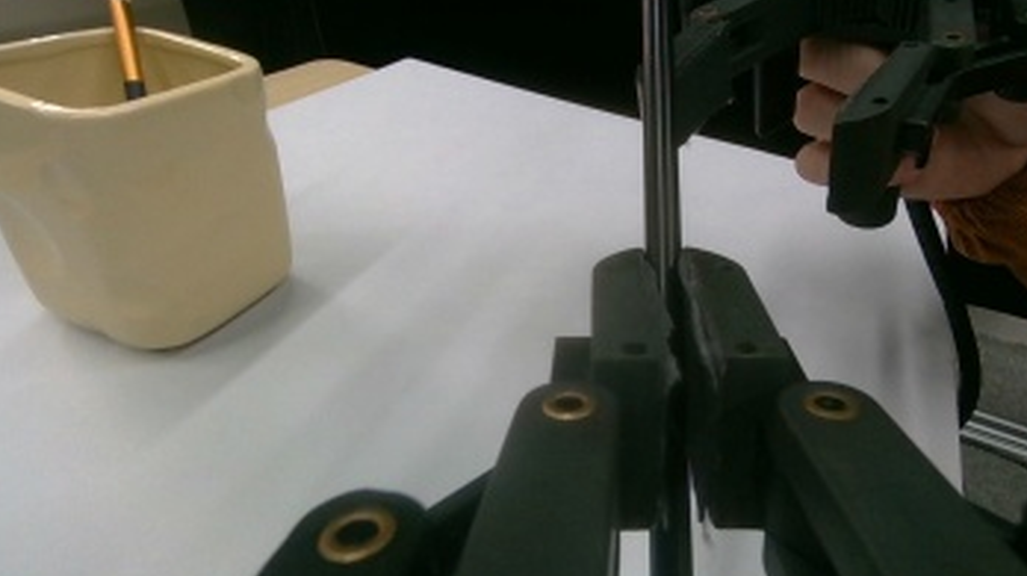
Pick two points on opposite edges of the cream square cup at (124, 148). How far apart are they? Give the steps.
True span ≈ 13.7 cm
Endpoints: (108, 30), (153, 346)
Span in the image = sqrt((153 - 108)^2 + (346 - 30)^2) = 319 px
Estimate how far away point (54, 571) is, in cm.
19.4
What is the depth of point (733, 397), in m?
0.074
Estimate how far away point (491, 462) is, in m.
0.249
